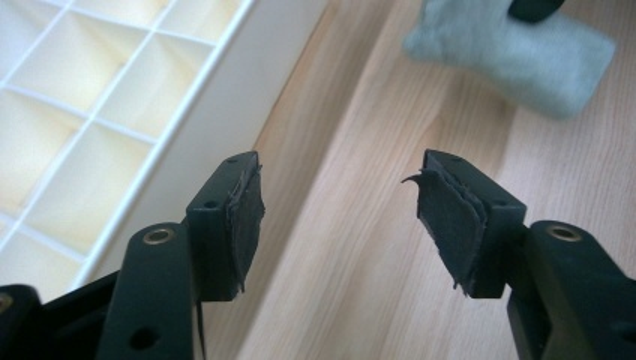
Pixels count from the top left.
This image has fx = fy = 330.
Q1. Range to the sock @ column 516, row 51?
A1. About 13.4 centimeters

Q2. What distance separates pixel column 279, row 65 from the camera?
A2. About 18.7 centimeters

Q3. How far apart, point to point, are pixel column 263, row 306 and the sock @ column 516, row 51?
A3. About 16.4 centimeters

